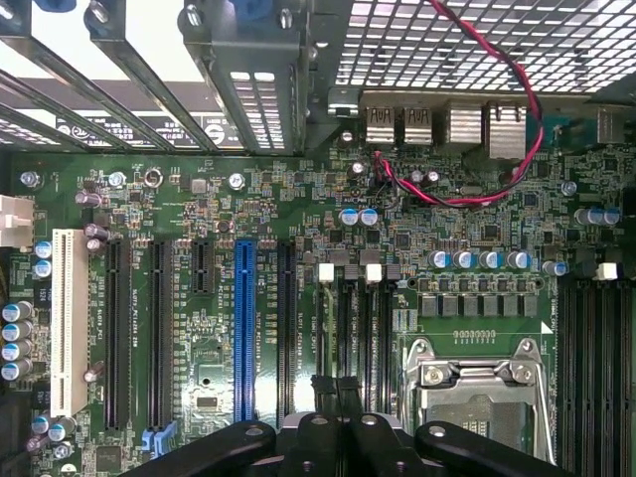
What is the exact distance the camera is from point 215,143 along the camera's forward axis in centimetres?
17.9

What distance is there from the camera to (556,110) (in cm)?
18.1

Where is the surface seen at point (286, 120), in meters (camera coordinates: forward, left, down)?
(0.142, 0.011, -0.045)

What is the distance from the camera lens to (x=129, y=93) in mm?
121

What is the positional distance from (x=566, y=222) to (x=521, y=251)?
0.030m

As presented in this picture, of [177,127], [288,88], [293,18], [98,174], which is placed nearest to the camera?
[293,18]

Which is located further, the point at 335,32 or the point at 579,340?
the point at 579,340

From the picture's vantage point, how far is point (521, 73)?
0.315 ft

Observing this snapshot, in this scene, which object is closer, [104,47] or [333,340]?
[104,47]

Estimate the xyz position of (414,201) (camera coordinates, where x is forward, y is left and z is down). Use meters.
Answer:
(0.200, -0.050, -0.021)

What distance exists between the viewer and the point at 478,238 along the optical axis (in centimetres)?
20.2

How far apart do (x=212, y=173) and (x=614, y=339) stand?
8.86 inches

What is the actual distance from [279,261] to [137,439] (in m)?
0.114

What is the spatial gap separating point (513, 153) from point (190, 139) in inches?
5.65

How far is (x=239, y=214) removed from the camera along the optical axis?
196 mm

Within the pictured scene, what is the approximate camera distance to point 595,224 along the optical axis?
0.203 metres

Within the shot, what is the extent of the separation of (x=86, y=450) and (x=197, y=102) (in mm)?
179

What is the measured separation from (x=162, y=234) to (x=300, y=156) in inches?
3.12

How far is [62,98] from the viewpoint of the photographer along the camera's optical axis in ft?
0.413

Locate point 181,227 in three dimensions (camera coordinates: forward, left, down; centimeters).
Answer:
(19.5, 6.8, -0.8)

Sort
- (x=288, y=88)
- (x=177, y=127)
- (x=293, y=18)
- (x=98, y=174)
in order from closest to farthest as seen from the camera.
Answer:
(x=293, y=18), (x=288, y=88), (x=177, y=127), (x=98, y=174)

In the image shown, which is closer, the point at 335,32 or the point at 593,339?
the point at 335,32

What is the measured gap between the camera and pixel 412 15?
0.362 ft
